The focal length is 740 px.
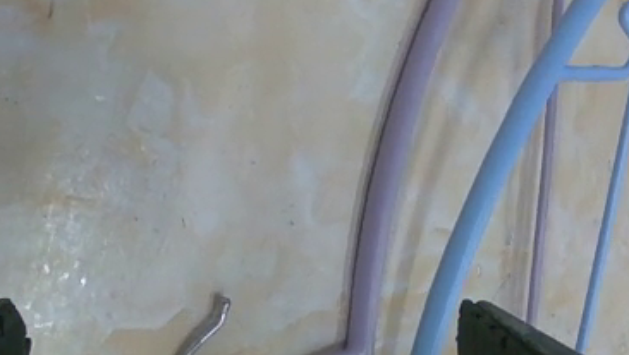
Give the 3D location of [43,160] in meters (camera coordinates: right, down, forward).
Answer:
(-0.074, -0.005, 0.197)

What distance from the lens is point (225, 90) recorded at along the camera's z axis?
0.770 ft

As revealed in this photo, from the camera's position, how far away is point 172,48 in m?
0.220

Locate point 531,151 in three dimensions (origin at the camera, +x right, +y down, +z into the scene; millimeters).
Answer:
(100, -11, 358)

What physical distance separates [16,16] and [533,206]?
0.260 m

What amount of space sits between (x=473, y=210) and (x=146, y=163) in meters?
0.145

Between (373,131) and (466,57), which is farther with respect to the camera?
(466,57)

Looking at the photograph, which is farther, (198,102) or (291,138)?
(291,138)

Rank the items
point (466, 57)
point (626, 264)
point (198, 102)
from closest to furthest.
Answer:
point (198, 102) < point (466, 57) < point (626, 264)

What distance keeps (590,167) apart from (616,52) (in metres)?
0.059

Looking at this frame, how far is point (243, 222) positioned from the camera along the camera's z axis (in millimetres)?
246

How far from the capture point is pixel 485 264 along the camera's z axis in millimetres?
346

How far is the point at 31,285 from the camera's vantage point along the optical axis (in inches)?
7.81

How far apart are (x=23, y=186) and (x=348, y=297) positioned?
0.449 feet

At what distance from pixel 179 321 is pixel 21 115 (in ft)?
0.274

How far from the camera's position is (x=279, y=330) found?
10.42 inches

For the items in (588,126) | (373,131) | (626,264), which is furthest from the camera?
(626,264)

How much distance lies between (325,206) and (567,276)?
184mm

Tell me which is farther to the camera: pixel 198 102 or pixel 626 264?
pixel 626 264

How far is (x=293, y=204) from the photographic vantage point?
26.1 centimetres

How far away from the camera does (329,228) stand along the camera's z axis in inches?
10.78

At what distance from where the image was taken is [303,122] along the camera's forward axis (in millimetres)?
259

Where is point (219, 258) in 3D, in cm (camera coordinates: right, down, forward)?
(-3.2, 2.7, 24.1)
